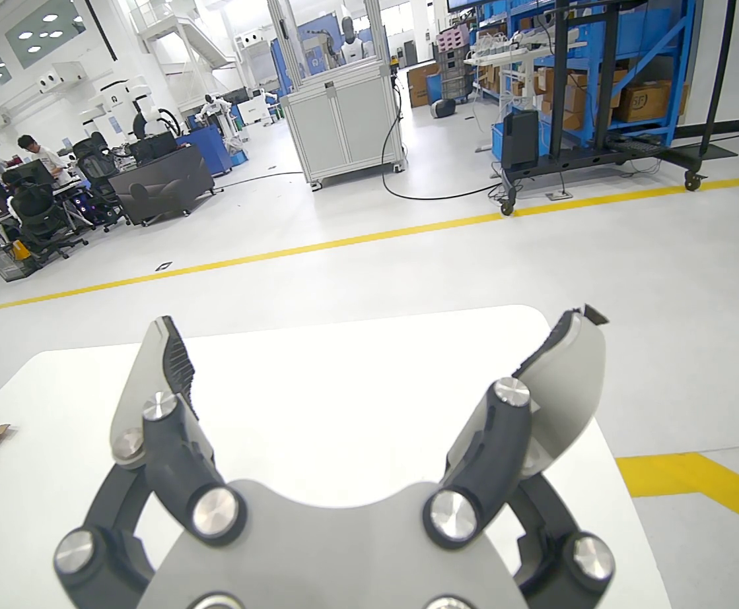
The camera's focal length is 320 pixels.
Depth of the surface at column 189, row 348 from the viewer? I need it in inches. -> 20.8
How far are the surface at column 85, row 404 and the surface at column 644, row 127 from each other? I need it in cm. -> 324.8
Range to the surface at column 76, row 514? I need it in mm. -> 337
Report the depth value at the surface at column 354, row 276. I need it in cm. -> 172.9
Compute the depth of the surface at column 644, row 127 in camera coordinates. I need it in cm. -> 214.1
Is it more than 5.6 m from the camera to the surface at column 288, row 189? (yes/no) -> no
